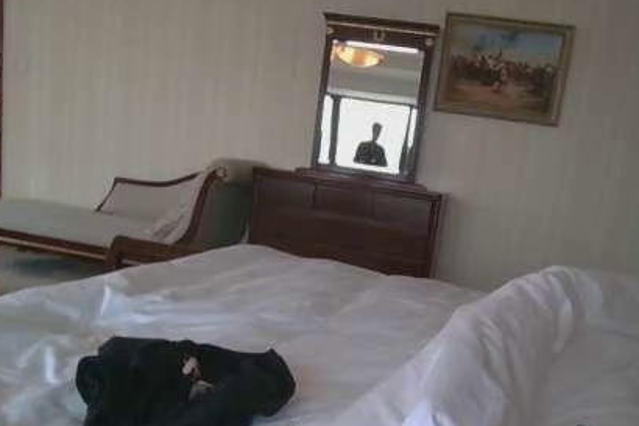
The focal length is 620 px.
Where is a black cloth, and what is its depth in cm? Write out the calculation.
Position in the image: (164, 400)
Endpoints: (86, 403), (274, 413)
Apparent span = sqrt((274 - 86)**2 + (413 - 403)**2) = 188 px
True span ~ 23.9 cm
Distance from the camera = focal length * true span / apparent span = 620 * 23.9 / 188 = 78.8 cm
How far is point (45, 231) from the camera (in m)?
3.61
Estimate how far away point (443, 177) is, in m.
3.95
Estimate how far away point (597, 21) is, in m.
3.65
